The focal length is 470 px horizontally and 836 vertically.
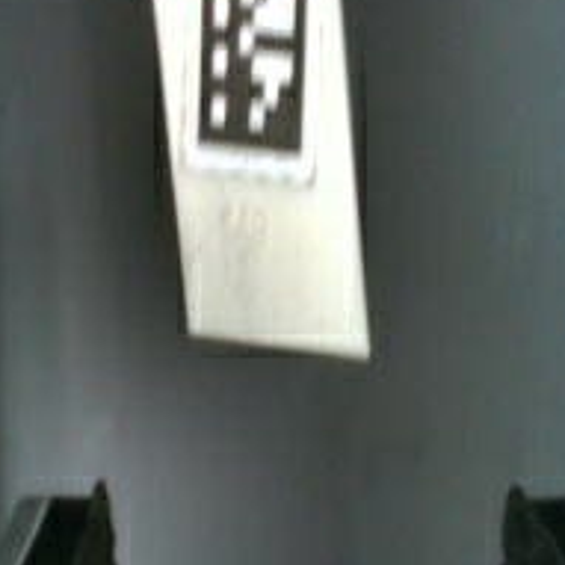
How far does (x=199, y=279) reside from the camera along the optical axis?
0.299ft

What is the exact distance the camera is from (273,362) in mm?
126

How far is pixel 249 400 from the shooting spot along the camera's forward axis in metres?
0.126

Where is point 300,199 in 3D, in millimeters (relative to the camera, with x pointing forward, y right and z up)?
(91, 3, 9)

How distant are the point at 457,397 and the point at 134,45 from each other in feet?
0.330

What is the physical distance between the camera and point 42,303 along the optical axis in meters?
0.123

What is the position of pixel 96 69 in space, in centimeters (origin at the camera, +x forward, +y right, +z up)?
(12.2, -4.9, 3.1)

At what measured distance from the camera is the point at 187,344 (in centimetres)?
12.5

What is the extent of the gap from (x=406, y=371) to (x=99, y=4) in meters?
0.098

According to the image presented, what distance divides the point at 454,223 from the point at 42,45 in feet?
0.364

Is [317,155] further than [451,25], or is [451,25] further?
[451,25]

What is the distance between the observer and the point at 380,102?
12.4 cm

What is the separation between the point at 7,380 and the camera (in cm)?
12.4

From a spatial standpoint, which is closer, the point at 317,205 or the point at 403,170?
the point at 317,205

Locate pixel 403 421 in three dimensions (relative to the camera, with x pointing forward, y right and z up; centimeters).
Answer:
(12.7, 3.3, -2.1)

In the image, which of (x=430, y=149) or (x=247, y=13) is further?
(x=430, y=149)

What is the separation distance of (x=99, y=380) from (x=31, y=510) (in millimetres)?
49

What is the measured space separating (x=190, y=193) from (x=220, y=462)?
0.052m

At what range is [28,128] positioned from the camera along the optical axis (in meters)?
0.122

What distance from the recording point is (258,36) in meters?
0.090
